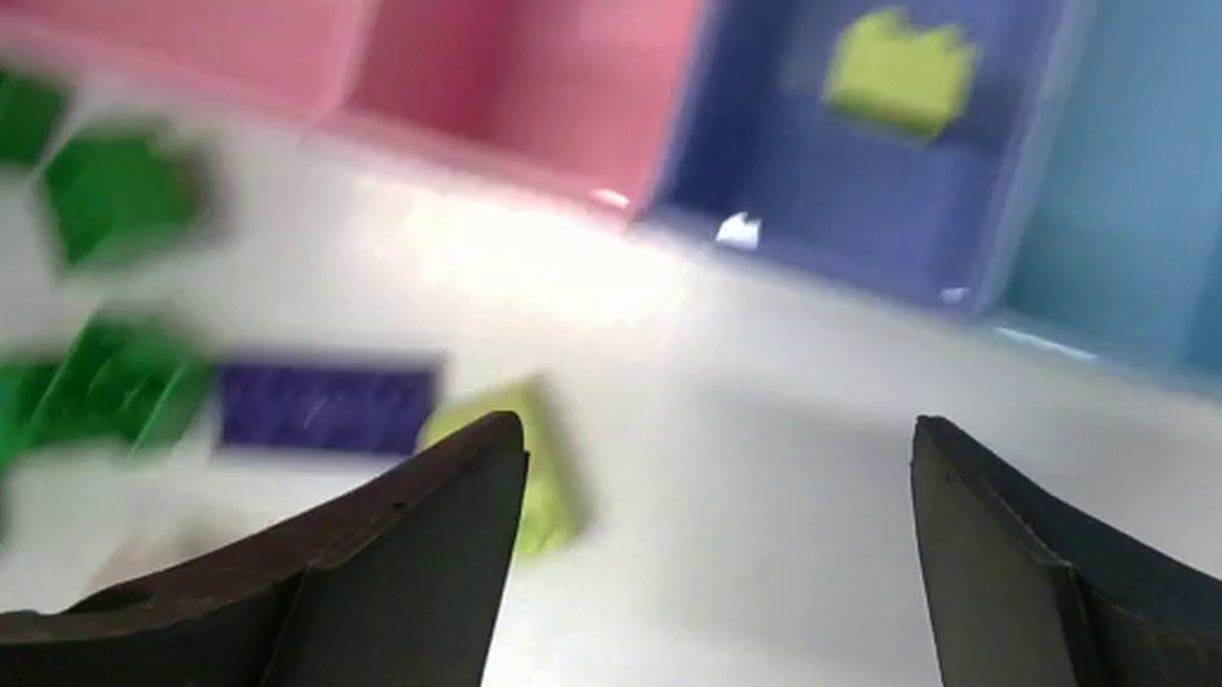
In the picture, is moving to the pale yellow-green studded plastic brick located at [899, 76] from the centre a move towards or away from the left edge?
away from
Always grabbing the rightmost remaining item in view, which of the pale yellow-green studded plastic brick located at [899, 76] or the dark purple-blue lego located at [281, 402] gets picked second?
the dark purple-blue lego
